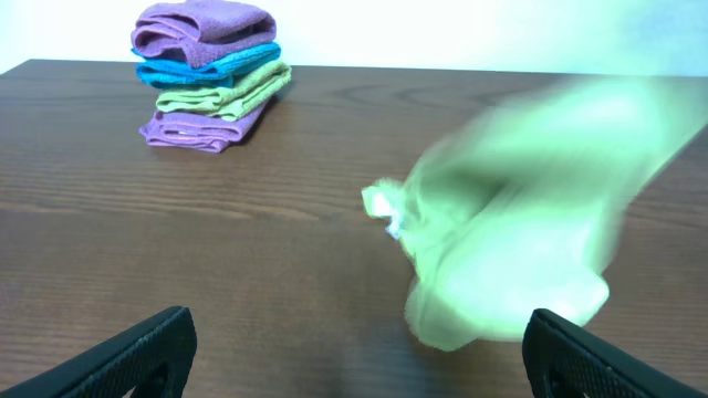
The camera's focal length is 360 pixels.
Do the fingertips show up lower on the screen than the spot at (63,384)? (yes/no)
No.
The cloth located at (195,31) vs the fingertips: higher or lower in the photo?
In the photo, the cloth located at (195,31) appears higher than the fingertips.
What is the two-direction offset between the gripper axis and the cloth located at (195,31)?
To line the gripper up with the cloth located at (195,31) in its own frame, it should move 16.4 cm left and 6.6 cm up.
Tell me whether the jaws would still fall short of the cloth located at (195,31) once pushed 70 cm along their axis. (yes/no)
No.
